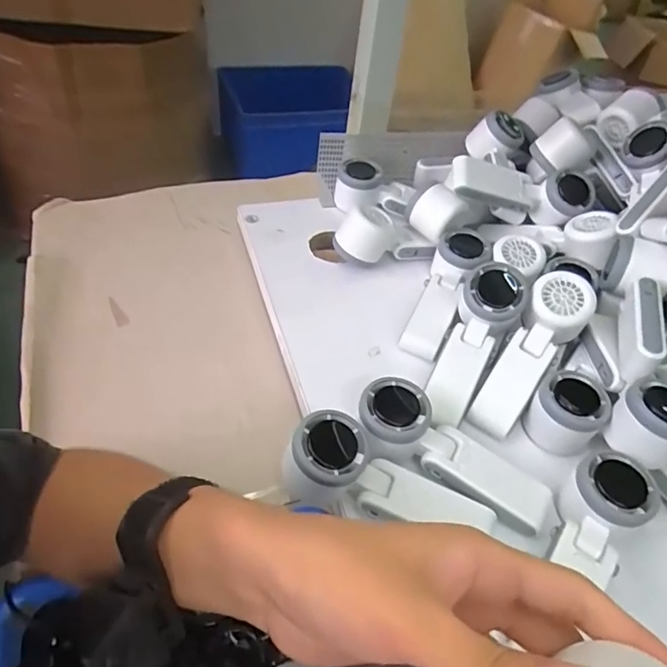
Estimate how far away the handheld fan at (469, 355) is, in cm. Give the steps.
Edge pixels: (505, 264), (445, 425)
Physical size ≈ 16.3 cm
Size in pixels = sqrt((505 - 445)^2 + (425 - 264)^2) = 172 px
Focal length ≈ 510 px
Distance = focal length * physical size / size in pixels = 510 * 16.3 / 172 = 48.3 cm
